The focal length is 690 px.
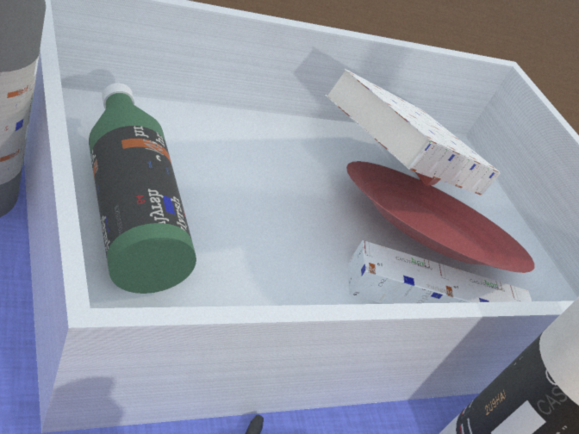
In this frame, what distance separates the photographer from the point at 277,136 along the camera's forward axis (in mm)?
795

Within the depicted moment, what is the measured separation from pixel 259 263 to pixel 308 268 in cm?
5.0

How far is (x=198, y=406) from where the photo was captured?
0.492 meters

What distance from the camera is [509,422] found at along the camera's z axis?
1.581 ft

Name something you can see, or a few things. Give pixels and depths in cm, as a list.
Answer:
- box (420, 280): 64.9 cm
- book (412, 134): 65.0 cm
- plate (438, 219): 77.5 cm
- bottle (138, 198): 54.3 cm

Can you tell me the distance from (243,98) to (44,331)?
414 millimetres

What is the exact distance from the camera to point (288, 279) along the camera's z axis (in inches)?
25.09

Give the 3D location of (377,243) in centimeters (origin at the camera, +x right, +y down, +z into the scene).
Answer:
(9.3, 2.8, 72.4)

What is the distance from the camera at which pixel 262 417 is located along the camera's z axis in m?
0.516

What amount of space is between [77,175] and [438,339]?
354 mm

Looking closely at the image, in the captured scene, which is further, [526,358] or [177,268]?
[177,268]

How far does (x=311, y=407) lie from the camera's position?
0.548m

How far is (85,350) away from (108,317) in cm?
2.6

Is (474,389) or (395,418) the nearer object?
(395,418)

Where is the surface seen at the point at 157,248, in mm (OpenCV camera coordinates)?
(-102, 24, 527)

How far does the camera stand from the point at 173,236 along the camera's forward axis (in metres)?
0.526

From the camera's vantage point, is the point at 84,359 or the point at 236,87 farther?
the point at 236,87

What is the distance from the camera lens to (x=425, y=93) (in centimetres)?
87.9
